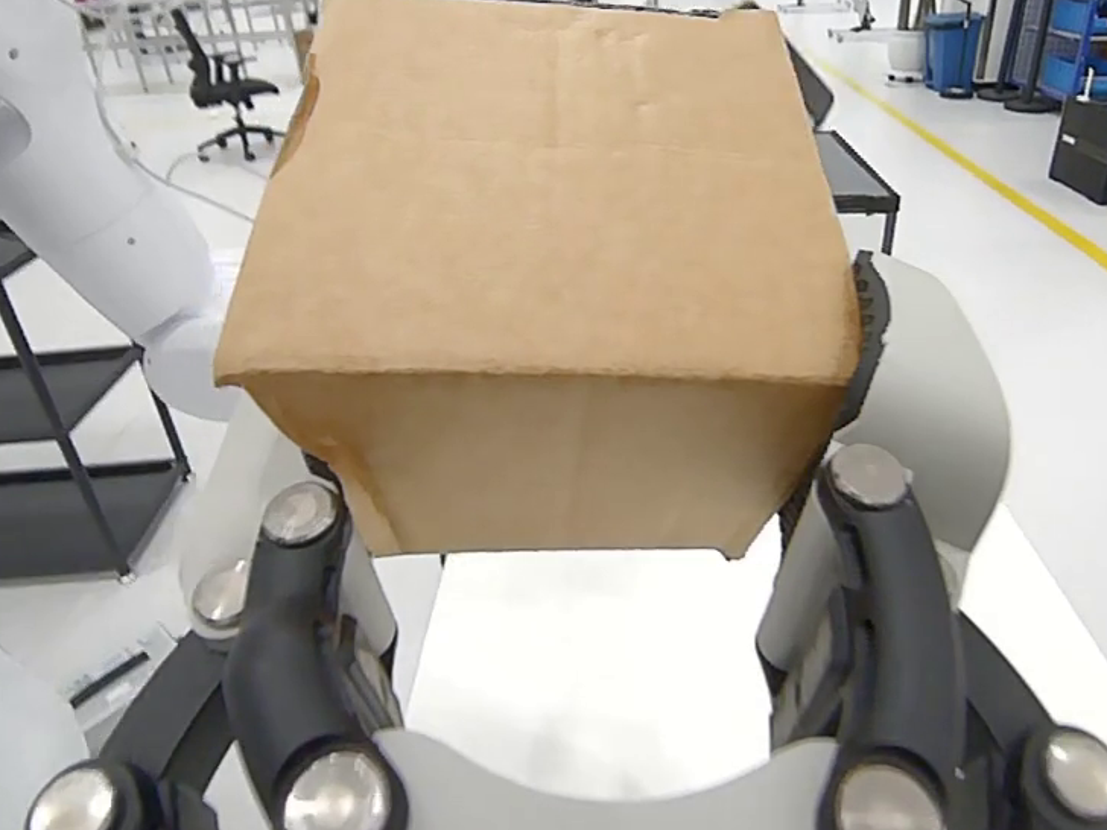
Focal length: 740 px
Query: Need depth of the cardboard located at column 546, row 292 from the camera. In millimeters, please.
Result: 92 millimeters
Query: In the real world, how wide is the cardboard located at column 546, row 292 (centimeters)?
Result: 7.8 centimeters
